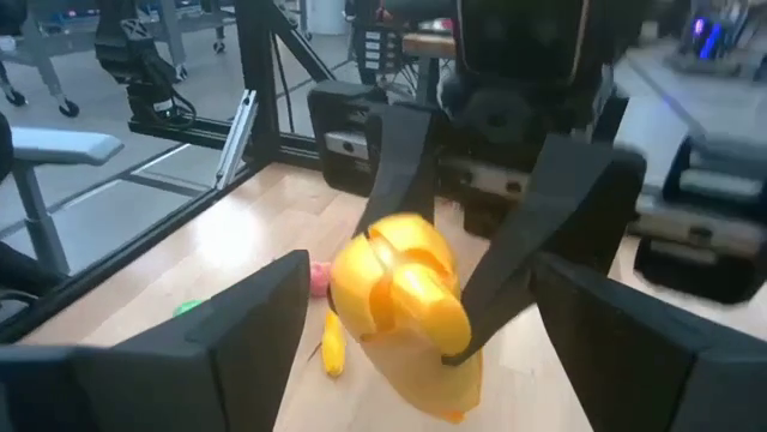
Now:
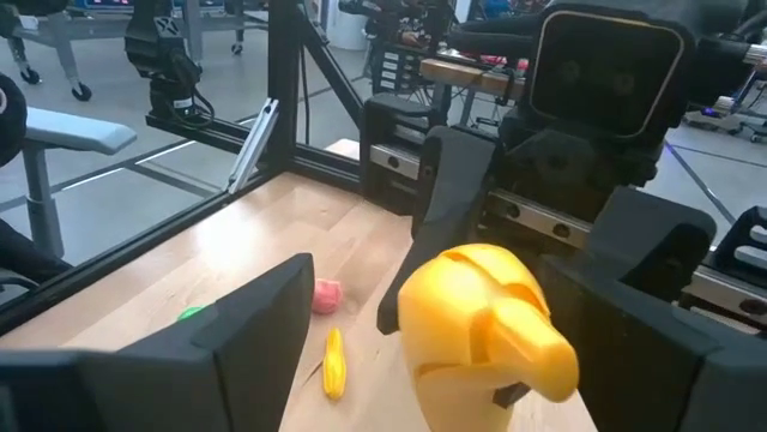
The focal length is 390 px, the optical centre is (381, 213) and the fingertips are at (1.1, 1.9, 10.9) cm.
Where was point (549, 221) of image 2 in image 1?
[501, 180]
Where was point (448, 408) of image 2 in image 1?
[407, 374]
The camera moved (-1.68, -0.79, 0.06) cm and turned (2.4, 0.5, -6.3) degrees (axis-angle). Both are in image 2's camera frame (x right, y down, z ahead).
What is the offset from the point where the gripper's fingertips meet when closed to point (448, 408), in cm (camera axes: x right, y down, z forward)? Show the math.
Match in image 1: (407, 374)
Lens distortion: small
Without the rotation = (407, 374) rotated by (-2.4, -0.5, 6.3) degrees = (385, 395)
Disparity in x = 385 - 448 = -63 px
Pixels from centre = 385 - 381 = 4 px
Depth = (focal length × move right - pixels from centre × move ahead) / disparity = (390 × (-1.68) - 4 × 0.06) / (-63) = (-655.2 - 0.24) / (-63) = -655.44 / (-63) = 10.4 cm
Right of the camera = (x - centre x) × depth / focal length = (448 - 381) × 10.4 / 390 = 1.8 cm
Down from the camera = (y - centre y) × depth / focal length = (408 - 213) × 10.4 / 390 = 5.2 cm
From the fingertips = (right, down, depth) - fingertips = (1.8, 5.2, 10.4) - (1.1, 1.9, 10.9) = (0.7, 3.3, -0.5) cm
Is that point where the fingertips would close? no
